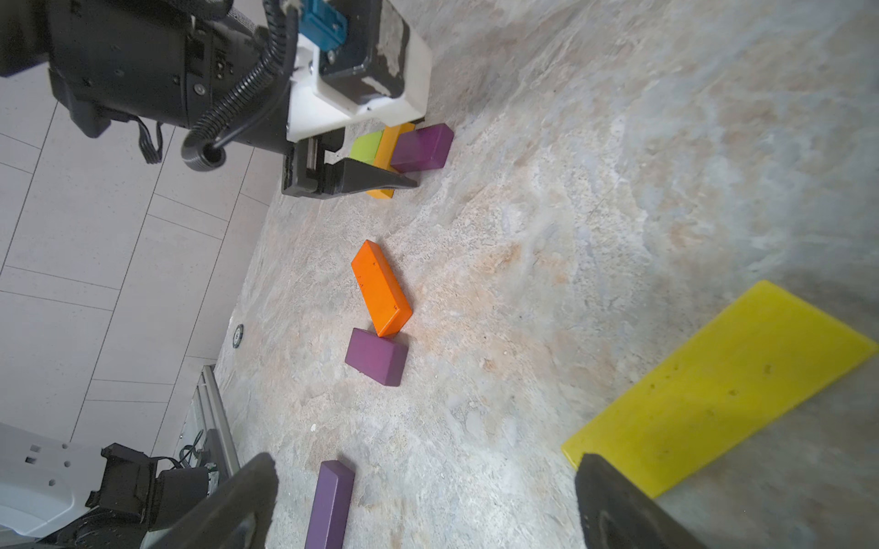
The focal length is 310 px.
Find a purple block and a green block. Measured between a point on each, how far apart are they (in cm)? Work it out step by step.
Purple block: pixel (377, 355), depth ≈ 23.7 cm
Green block: pixel (373, 138), depth ≈ 33.0 cm
Offset across the image ≈ 20.0 cm
Depth offset = 33.0 - 23.7 = 9.3 cm
Total distance = √(offset across the image² + depth offset²) = √(20.0² + 9.3²) = 22.1 cm
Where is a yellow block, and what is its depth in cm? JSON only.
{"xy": [773, 349], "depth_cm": 9.7}
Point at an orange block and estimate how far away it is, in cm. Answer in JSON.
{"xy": [389, 307], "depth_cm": 23.8}
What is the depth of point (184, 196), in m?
0.598
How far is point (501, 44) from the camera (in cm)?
24.3
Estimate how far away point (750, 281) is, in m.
0.114
